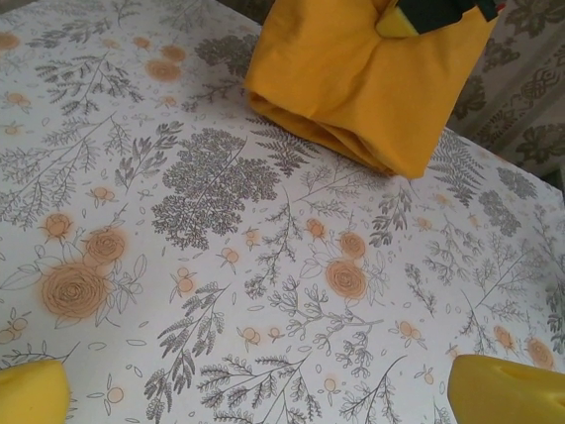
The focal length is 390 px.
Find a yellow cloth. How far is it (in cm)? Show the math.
Location: (372, 97)
Edges: (266, 20), (454, 101)
Size in pixels = √((454 − 266)² + (101 − 20)²) = 205 px
True size ≈ 19.4 cm
Distance = focal length × true size / size in pixels = 390 × 19.4 / 205 = 36.9 cm
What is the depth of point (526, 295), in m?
0.398
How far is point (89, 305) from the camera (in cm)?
26.2
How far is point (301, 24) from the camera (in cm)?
33.6
